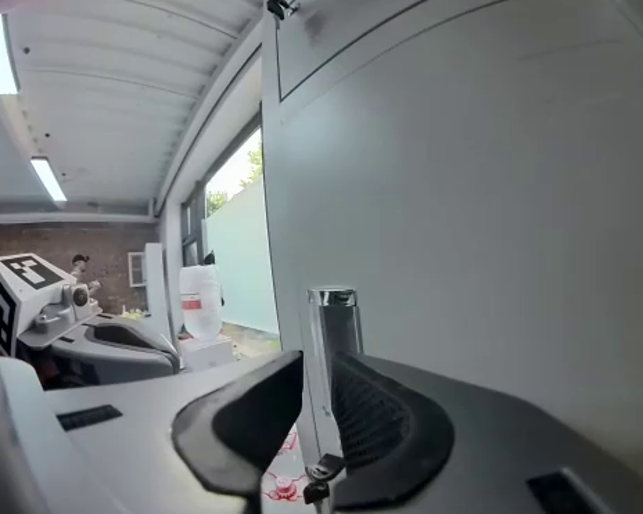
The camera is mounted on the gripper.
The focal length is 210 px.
Point to a handle, then give the depth in centimeters. Answer "N/A" if you can't see it.
column 330, row 326, 14.3cm
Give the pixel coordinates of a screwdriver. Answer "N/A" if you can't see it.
N/A
The surface at column 388, row 248 to the surface at column 155, row 117, how far, in centimeters?
I'd say 266.9cm.
